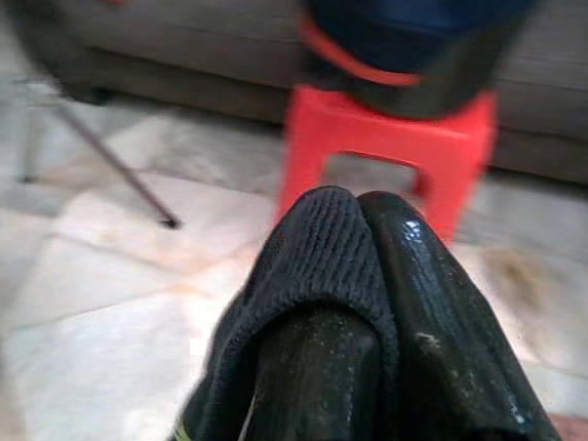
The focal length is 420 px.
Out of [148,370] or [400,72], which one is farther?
[148,370]

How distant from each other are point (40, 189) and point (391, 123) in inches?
34.41

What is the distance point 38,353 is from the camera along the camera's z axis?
2.559 feet

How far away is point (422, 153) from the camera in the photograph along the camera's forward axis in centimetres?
56.4

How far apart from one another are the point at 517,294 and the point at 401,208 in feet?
3.044

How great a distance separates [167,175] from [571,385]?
38.46 inches

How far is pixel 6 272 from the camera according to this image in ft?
2.842

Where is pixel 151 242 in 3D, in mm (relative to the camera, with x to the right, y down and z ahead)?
(-315, 49, 918)

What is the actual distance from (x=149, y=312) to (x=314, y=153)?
18.95 inches

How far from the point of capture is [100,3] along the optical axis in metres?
0.868

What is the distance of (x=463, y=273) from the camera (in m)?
0.067

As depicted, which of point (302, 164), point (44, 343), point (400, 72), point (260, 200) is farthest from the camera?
point (260, 200)

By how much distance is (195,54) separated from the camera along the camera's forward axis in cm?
90.6

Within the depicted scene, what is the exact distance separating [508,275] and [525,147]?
282 millimetres

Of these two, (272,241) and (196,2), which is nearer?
(272,241)

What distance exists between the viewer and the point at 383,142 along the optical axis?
1.842ft

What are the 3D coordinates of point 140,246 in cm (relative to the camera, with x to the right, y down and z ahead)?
(-33.8, 5.8, 91.0)

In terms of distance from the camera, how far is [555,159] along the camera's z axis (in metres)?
0.917

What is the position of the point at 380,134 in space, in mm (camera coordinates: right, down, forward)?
(115, -113, 553)

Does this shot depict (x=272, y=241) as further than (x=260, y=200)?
No

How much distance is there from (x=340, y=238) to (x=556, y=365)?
3.074ft

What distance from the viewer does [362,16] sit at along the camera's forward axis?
360 mm

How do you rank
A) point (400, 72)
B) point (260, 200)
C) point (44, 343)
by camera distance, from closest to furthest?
point (400, 72) < point (44, 343) < point (260, 200)
